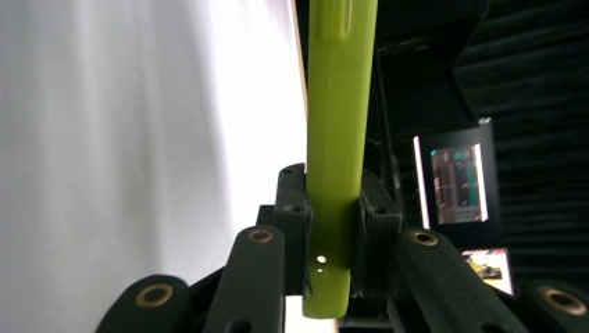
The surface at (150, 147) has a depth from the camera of 15 cm.
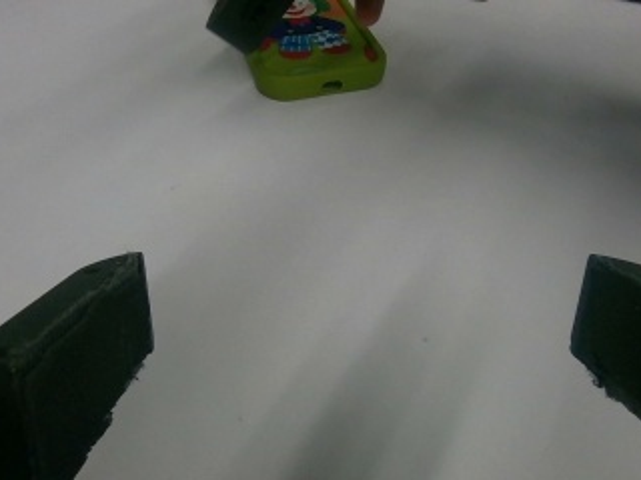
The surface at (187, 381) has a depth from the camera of 15 cm.
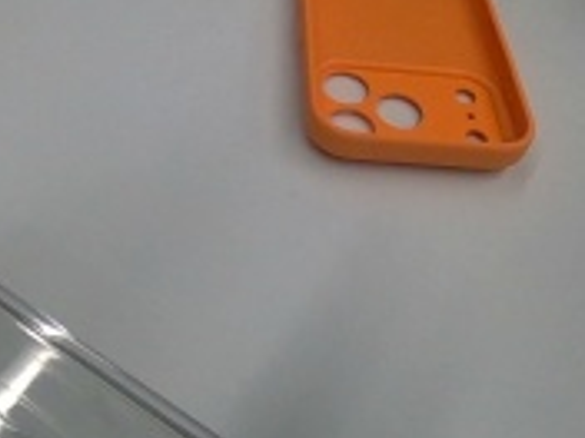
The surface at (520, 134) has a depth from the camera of 25 cm.
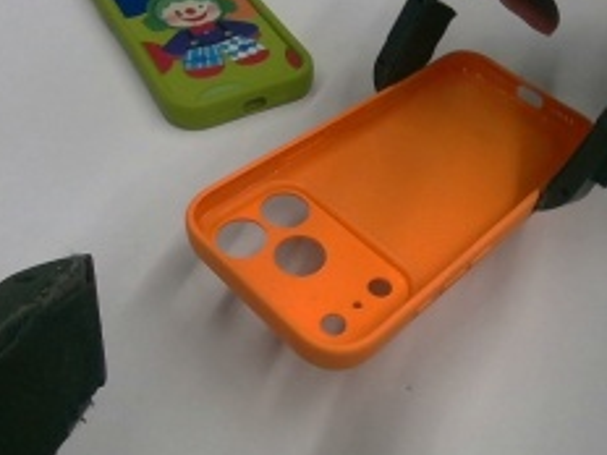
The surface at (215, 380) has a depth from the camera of 19 cm.
